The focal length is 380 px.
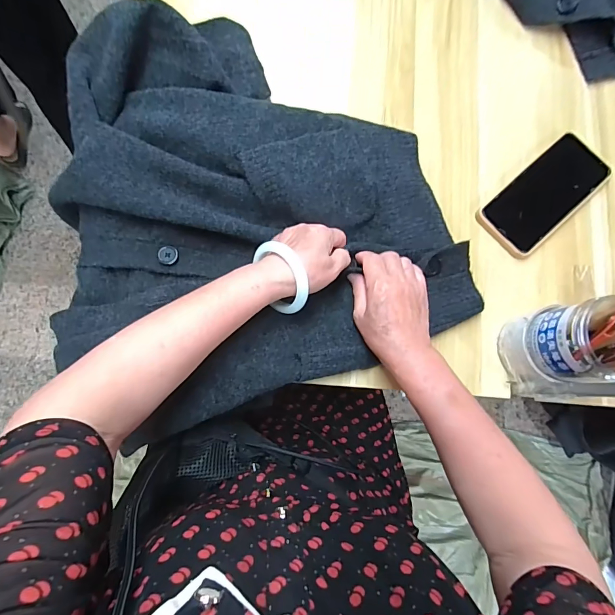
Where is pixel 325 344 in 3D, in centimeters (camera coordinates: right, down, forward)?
(1.8, 3.9, 38.9)

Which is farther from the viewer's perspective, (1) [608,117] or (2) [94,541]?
(1) [608,117]

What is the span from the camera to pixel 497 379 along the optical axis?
430 mm

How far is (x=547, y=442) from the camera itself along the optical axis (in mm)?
1114

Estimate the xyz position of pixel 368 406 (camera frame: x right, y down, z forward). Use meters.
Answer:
(0.087, 0.143, 0.544)

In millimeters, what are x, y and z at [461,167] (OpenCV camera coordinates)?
(186, -169, 476)

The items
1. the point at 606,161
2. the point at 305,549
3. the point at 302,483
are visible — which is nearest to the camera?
the point at 305,549

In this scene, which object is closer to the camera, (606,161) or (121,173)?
(121,173)

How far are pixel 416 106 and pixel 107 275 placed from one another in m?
0.42

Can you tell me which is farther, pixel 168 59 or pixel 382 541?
pixel 168 59

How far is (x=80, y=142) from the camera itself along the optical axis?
379 millimetres

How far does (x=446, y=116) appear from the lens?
1.603 feet

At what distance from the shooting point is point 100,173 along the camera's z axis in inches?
14.99

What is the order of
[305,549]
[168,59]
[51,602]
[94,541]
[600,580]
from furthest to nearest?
[168,59] > [600,580] > [305,549] > [94,541] > [51,602]

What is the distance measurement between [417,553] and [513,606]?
7.4 centimetres

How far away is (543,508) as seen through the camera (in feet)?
1.00

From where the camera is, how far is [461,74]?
0.50 m

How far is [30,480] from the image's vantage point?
0.638 feet

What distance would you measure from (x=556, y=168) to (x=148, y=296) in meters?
0.49

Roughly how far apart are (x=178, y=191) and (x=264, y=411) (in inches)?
13.06

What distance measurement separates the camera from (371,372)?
0.42 m

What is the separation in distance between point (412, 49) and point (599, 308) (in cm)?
38.8

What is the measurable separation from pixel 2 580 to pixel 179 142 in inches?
15.36
